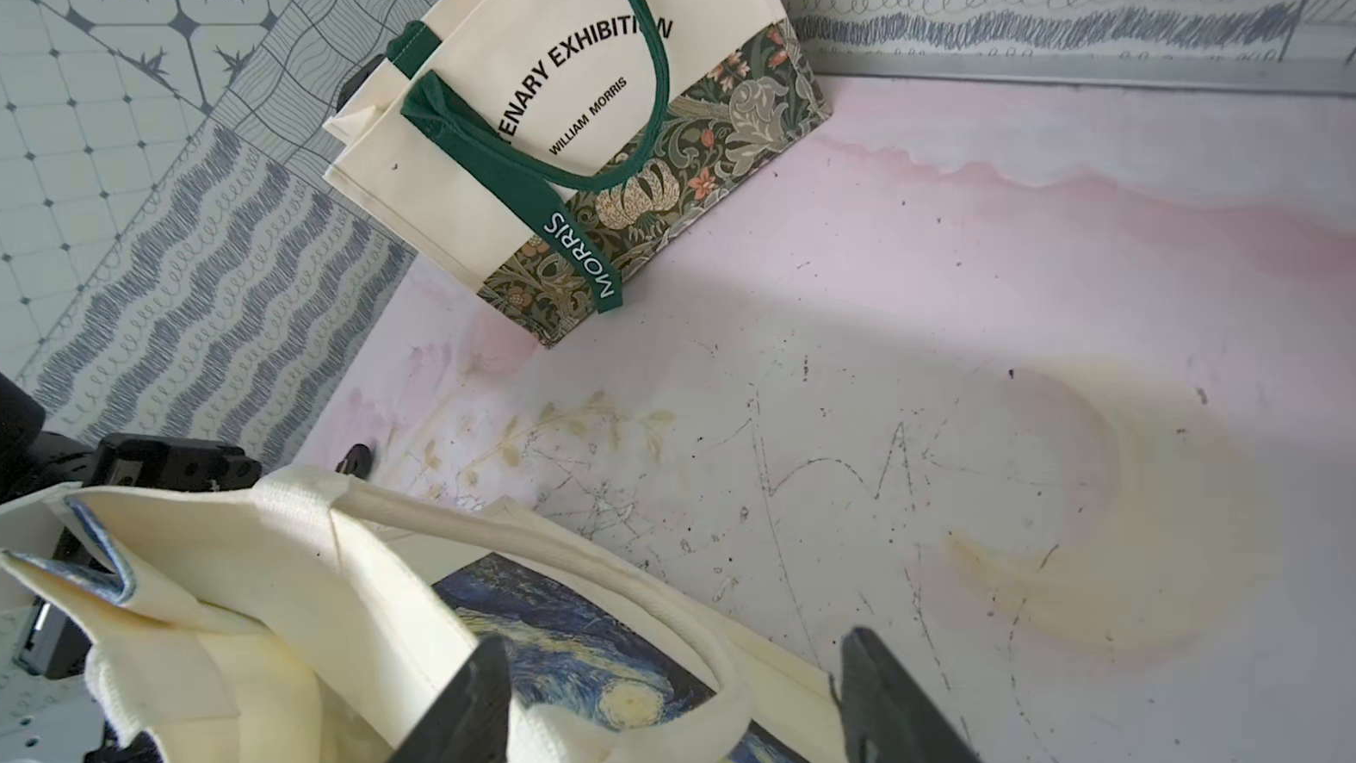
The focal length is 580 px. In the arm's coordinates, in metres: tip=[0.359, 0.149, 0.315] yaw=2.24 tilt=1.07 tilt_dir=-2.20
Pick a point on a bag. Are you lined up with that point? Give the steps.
Bag: at (604, 68)
Spot straight below the gripper: (910, 695)
Error right in the image ≈ -0.129 m
Error up in the image ≈ 0.396 m
Image right, in the arm's axes = (cos(yaw), sin(yaw)) = (cos(2.24), sin(2.24)) = (-0.620, 0.784)
Image up, in the arm's axes = (-sin(yaw), cos(yaw)) = (-0.784, -0.620)
Move = error right × image right + error up × image up = -0.129 × (-0.620, 0.784) + 0.396 × (-0.784, -0.620) = (-0.230, -0.347) m
Goal = tip + move = (0.359, 0.149) + (-0.230, -0.347) = (0.129, -0.198) m
Length of the move = √((-0.230)² + (-0.347)²) = 0.416 m
Lined up (within 0.02 m)? 0.416 ≥ 0.02, so no
